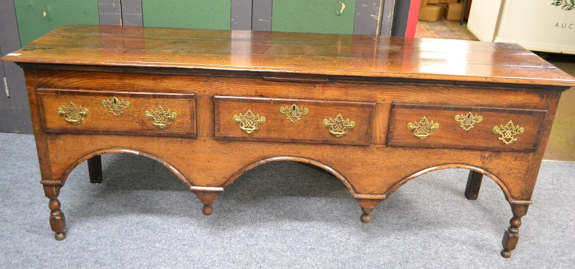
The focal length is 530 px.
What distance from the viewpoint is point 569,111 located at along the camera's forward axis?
4.05m

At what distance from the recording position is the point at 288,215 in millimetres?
2562

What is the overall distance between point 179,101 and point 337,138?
64 centimetres

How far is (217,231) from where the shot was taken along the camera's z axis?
242cm

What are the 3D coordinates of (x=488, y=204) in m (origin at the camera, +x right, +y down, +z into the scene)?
(1.05, 0.37, 2.74)

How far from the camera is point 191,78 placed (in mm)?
2035

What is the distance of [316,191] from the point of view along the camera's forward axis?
2816 mm

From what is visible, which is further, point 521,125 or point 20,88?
point 20,88

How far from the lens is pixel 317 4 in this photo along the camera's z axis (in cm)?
294

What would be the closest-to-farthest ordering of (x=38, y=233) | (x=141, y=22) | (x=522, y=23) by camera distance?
1. (x=38, y=233)
2. (x=141, y=22)
3. (x=522, y=23)

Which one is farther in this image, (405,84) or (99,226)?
(99,226)

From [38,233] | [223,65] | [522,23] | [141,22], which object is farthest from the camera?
[522,23]

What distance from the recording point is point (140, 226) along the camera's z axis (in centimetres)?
243

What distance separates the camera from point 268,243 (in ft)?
7.69

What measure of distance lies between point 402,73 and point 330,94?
0.91ft

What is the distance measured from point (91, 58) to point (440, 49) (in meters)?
1.48

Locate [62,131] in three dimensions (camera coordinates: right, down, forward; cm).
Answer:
(-90, -1, 212)

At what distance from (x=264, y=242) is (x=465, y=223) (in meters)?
1.00

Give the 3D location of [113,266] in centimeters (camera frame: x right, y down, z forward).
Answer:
(-71, 54, 215)

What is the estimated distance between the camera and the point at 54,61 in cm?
197

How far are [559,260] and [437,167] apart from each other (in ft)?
2.45

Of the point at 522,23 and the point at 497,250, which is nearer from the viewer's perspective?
the point at 497,250

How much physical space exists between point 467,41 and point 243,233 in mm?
1393
